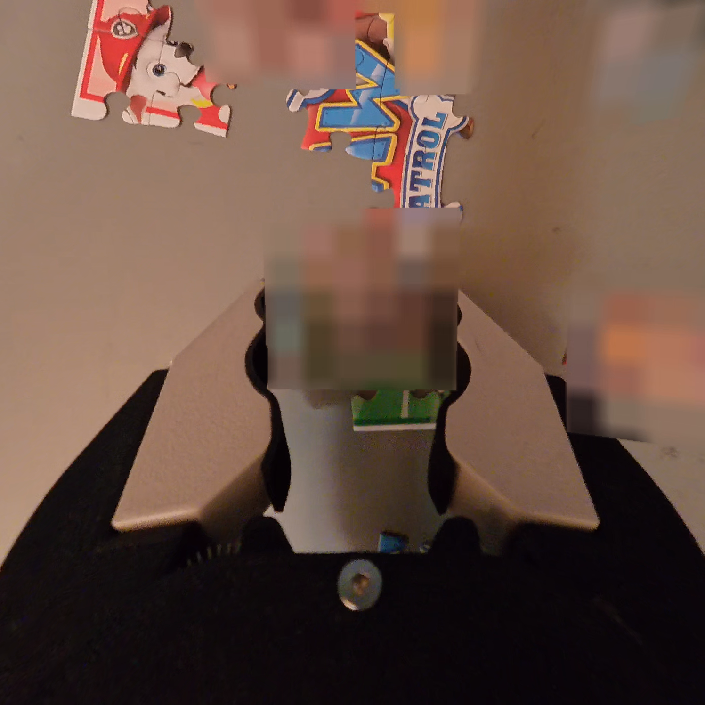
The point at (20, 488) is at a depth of 6.4 in.
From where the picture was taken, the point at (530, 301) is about 6.4 in away.
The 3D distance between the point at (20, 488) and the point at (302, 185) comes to 6.7 in.
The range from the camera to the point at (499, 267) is 6.4 in.
